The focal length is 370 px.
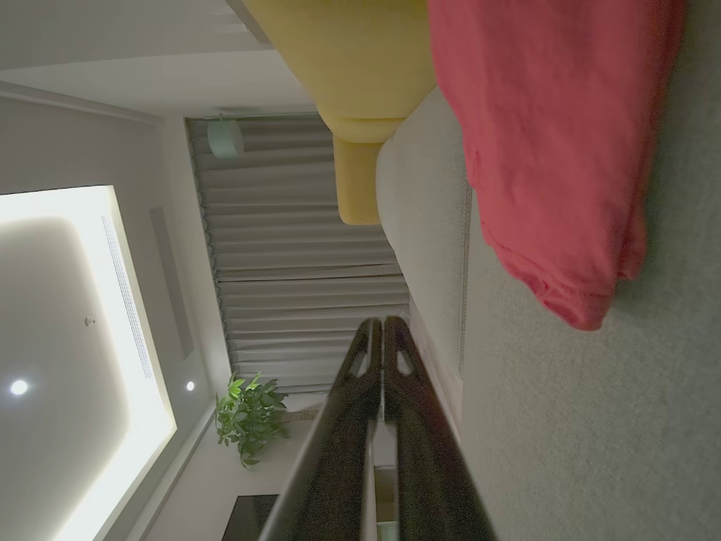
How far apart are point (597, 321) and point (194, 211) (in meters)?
4.015

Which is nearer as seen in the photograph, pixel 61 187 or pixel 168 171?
pixel 61 187

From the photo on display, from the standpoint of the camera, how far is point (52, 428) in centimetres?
216.3

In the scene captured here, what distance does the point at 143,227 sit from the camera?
3.300 meters

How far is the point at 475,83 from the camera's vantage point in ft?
0.657

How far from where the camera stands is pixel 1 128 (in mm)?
2050

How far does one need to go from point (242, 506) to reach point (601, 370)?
3.341m

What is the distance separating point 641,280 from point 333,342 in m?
4.079

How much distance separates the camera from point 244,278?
12.989 ft

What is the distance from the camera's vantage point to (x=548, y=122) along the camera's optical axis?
0.162m

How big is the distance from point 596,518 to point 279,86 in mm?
2622

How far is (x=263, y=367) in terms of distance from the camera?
419.6cm

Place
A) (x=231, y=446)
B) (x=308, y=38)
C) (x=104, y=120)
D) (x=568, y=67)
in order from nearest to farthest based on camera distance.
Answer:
1. (x=568, y=67)
2. (x=308, y=38)
3. (x=104, y=120)
4. (x=231, y=446)

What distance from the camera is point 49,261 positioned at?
2.280 metres

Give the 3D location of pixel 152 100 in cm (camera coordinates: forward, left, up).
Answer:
(269.6, 144.2, 117.5)

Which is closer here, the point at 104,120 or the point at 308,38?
the point at 308,38

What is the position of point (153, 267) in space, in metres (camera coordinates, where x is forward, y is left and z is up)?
(3.414, 1.857, 0.019)

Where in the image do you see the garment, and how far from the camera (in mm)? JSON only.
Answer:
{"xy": [558, 143], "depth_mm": 159}
